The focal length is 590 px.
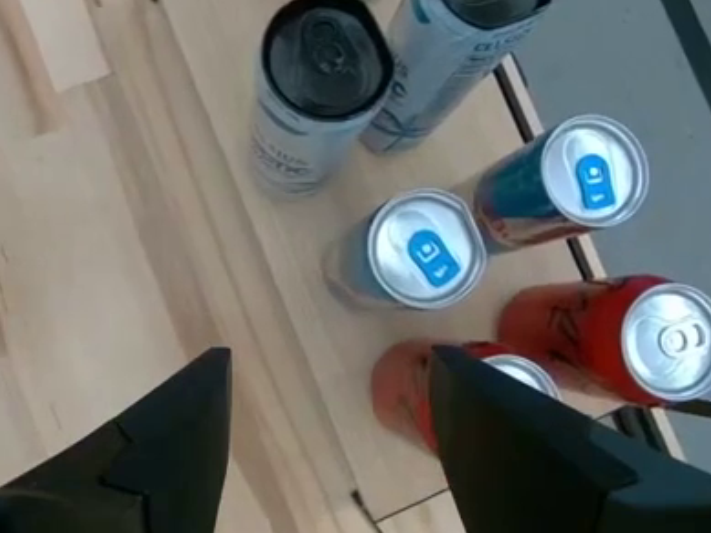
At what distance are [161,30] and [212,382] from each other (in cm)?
40.9

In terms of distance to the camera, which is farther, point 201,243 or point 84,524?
point 201,243

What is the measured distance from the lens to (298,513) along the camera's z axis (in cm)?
41.2

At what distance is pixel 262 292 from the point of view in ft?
1.382

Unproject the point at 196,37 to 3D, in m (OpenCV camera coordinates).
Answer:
(-0.107, -0.154, 0.386)

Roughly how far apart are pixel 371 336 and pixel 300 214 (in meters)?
0.092

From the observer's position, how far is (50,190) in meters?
0.395

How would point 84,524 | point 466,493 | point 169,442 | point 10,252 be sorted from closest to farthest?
point 84,524
point 169,442
point 466,493
point 10,252

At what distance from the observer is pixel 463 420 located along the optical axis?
0.093m

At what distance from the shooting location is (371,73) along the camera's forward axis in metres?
0.245

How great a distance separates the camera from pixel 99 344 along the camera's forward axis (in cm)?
39.3

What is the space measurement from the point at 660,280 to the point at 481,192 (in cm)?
9.6

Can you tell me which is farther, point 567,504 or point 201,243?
point 201,243

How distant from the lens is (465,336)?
402mm

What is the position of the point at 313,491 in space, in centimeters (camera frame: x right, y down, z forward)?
(-3.0, 15.9, 41.6)

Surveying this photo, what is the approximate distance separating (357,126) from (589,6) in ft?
4.739

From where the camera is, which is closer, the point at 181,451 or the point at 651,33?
the point at 181,451

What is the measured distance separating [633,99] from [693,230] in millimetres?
335

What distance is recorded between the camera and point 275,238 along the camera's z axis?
1.258 ft

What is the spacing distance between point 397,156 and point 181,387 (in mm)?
340

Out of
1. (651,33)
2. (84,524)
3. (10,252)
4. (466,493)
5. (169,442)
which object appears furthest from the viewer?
(651,33)

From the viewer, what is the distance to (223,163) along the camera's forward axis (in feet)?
1.393

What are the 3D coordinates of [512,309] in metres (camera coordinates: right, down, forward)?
(0.099, 0.027, 0.394)
